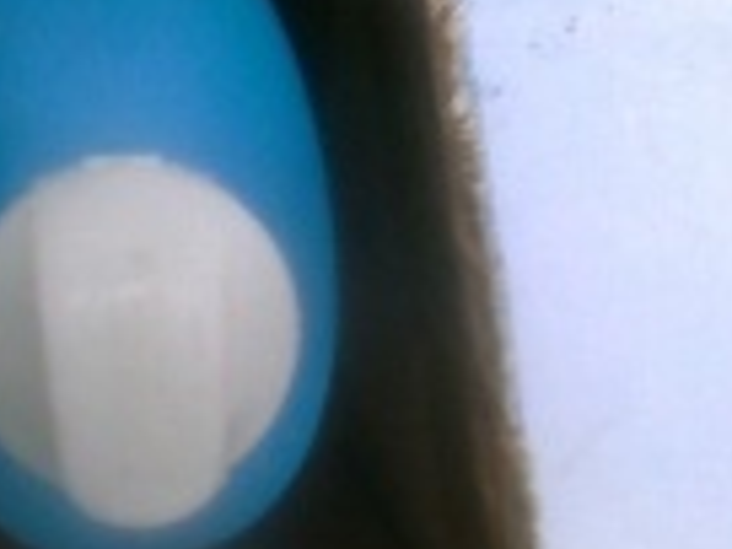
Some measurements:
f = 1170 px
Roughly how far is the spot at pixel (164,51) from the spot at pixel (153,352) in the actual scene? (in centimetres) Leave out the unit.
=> 3.8
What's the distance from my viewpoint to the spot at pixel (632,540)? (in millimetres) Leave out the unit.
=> 355
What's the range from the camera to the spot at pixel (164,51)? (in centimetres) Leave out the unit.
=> 12.9
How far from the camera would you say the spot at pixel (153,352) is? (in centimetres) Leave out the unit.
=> 10.8
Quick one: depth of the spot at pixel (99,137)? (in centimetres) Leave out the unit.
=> 11.8
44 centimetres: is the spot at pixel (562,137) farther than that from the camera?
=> nope
